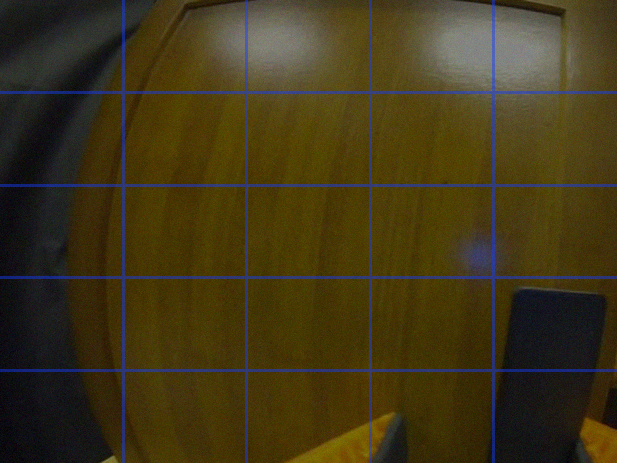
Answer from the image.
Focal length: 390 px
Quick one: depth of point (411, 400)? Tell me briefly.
Roughly 124 millimeters.
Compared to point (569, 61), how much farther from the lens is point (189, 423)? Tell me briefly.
Just about 48 millimeters.
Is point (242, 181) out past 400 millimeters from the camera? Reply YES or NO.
NO.
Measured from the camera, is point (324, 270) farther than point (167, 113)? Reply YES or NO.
NO.
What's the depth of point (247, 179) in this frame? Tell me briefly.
151 millimeters.
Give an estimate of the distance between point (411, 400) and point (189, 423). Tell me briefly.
Roughly 113 millimeters.
